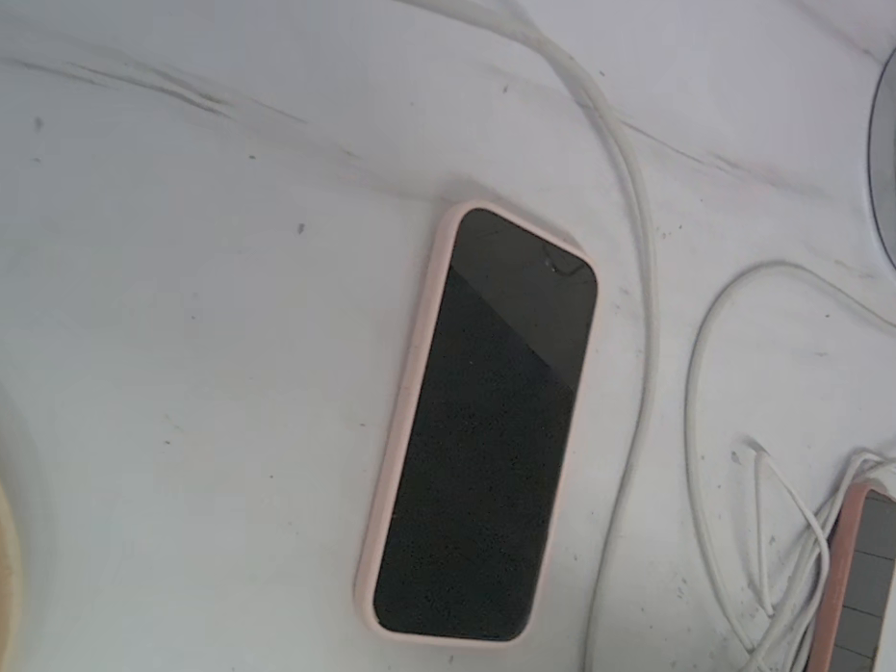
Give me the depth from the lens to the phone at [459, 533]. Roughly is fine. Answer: 0.24 m
